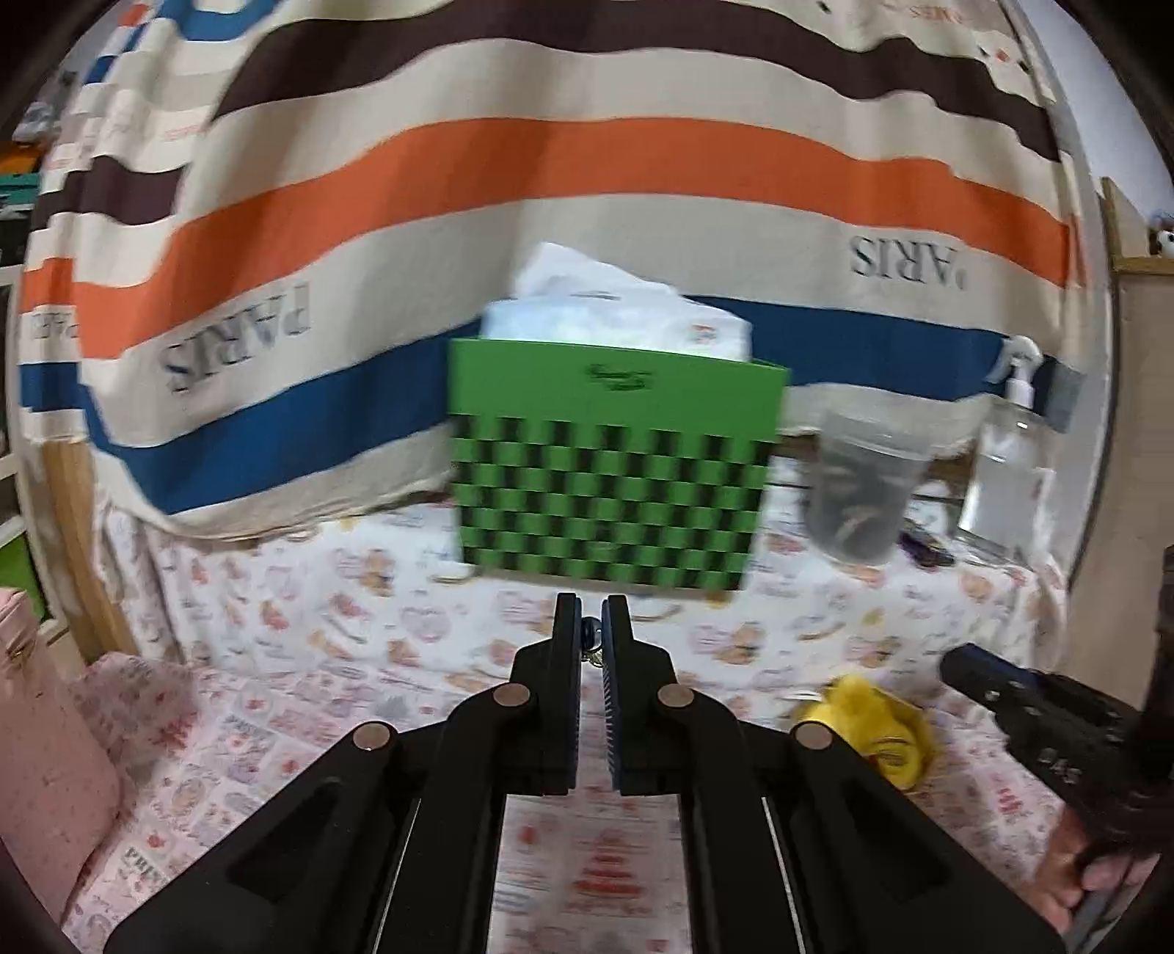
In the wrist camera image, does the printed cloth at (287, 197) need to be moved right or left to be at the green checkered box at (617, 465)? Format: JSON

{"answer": "right"}

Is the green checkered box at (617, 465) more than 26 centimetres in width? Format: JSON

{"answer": false}

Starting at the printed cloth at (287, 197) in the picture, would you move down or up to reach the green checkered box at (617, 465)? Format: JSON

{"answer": "down"}

